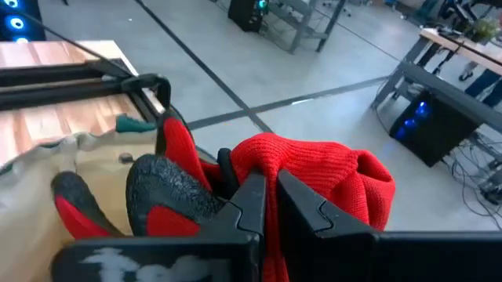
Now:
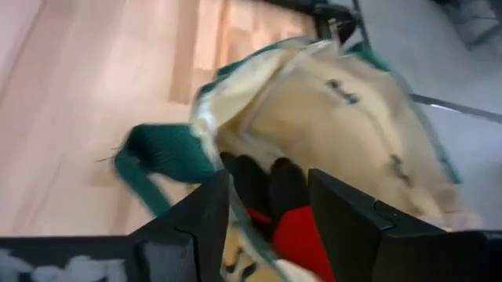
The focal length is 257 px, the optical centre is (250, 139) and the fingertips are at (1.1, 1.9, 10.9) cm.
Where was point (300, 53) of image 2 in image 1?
[60, 155]
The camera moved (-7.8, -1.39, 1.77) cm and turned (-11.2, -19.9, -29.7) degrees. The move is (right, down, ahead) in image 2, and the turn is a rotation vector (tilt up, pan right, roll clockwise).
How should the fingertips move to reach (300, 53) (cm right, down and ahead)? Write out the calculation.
Same point in image 1: (60, 155)
Lens distortion: small
With the camera's turn undone = (60, 155) rotated by (11.2, 19.9, 29.7) degrees = (192, 44)
Parallax in x = 192 - 300 = -108 px
Pixels from centre = 192 - 250 = -58 px
Depth = (focal length * move right - pixels from centre * move ahead) / parallax = (257 * (-7.8) - (-58) * 1.77) / (-108) = (-2004.6 - (-102.66)) / (-108) = -1901.94 / (-108) = 17.6 cm
Right of the camera = (x - centre x) * depth / focal length = (300 - 250) * 17.6 / 257 = 3.4 cm
Down from the camera = (y - centre y) * depth / focal length = (53 - 139) * 17.6 / 257 = -5.9 cm
From the fingertips = (right, down, depth) - fingertips = (3.4, -5.9, 17.6) - (1.1, 1.9, 10.9) = (2.3, -7.8, 6.7) cm
Is that point where the fingertips would close? no
